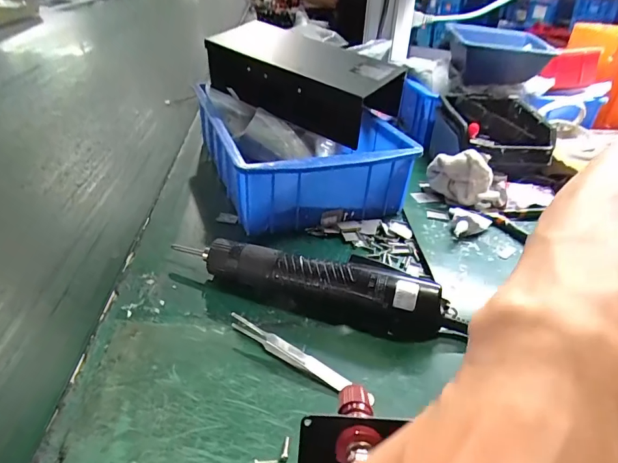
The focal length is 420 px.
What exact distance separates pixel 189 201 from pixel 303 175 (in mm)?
149

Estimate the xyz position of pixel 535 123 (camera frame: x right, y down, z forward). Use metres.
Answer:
(0.290, -0.138, 0.535)

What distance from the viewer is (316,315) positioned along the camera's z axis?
34.1cm

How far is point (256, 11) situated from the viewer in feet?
4.659

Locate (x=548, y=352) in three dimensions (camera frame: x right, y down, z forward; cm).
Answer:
(8.0, 4.1, 14.0)

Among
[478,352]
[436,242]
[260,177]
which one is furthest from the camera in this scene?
[436,242]

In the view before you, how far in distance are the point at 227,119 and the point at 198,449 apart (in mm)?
377

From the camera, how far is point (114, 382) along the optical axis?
0.276m

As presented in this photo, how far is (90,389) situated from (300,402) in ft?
0.447

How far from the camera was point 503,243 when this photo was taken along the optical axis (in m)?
0.436

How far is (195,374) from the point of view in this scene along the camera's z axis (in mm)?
285

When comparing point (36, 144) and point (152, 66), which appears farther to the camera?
point (152, 66)

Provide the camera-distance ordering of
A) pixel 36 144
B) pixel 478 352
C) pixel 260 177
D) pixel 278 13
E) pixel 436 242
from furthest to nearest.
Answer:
pixel 278 13, pixel 36 144, pixel 436 242, pixel 260 177, pixel 478 352

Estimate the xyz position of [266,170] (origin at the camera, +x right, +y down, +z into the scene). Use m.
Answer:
(-0.038, -0.055, 0.372)

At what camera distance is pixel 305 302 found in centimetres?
34.3

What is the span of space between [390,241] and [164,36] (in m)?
1.164

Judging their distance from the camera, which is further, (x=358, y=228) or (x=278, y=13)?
(x=278, y=13)

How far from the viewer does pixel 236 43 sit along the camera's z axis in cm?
56.3

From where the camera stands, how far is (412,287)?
12.69 inches

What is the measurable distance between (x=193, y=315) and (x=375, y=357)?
145 mm

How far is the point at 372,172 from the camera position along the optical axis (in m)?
0.423

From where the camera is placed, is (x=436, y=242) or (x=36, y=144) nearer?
(x=436, y=242)

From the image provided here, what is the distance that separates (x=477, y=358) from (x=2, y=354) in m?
0.319
